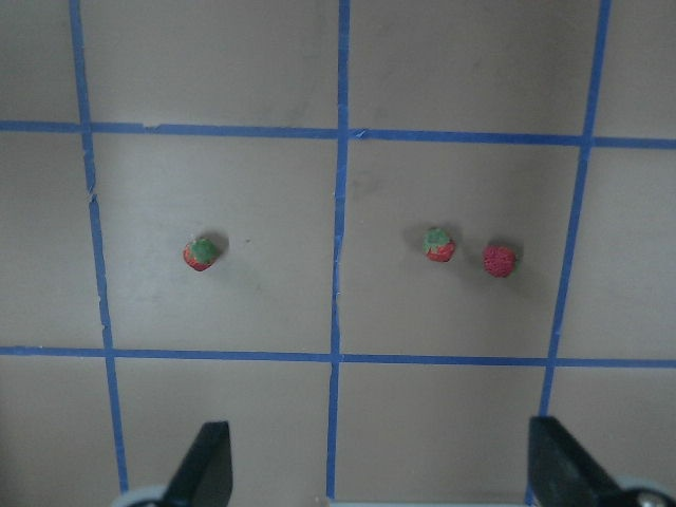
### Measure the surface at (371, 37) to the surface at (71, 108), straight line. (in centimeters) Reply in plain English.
Straight-line distance, the surface at (371, 37) to the surface at (71, 108): 28.9 cm.

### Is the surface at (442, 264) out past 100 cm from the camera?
No

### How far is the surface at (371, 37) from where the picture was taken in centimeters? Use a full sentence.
From the look of it, the surface at (371, 37) is 44.9 cm from the camera.

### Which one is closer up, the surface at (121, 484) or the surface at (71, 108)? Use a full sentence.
Depth-wise, of the surface at (121, 484) and the surface at (71, 108), the nearer is the surface at (71, 108).

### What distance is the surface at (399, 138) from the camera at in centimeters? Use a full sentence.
The depth of the surface at (399, 138) is 47.4 cm.

